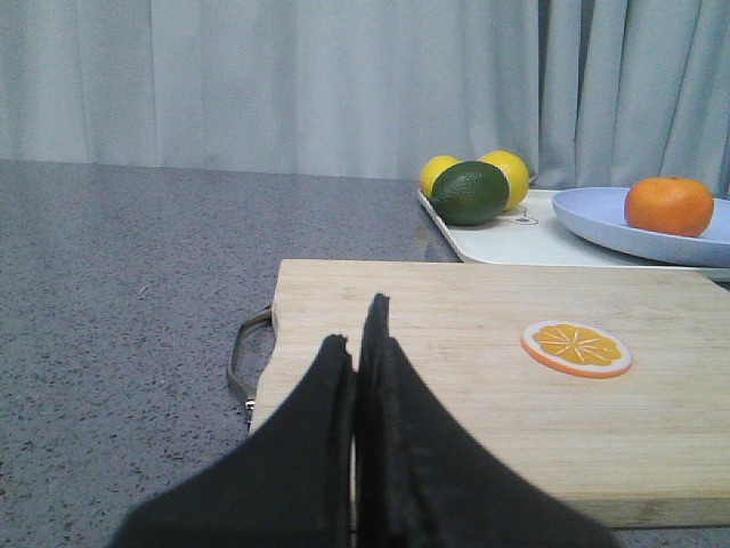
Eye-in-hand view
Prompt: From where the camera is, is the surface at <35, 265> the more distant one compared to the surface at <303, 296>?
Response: yes

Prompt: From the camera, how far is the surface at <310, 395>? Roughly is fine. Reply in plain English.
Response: 9 centimeters or so.

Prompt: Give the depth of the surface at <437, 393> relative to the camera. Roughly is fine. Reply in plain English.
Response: 26 centimeters.

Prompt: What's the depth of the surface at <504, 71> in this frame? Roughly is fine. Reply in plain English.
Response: Its depth is about 74 centimeters.

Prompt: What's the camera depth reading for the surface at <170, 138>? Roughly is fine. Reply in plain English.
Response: Estimated at 73 centimeters.

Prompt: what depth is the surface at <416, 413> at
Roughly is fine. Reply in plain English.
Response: The surface at <416, 413> sits about 8 centimeters away.

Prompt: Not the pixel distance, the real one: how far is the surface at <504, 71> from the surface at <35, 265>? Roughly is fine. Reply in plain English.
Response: Around 59 centimeters, point to point.

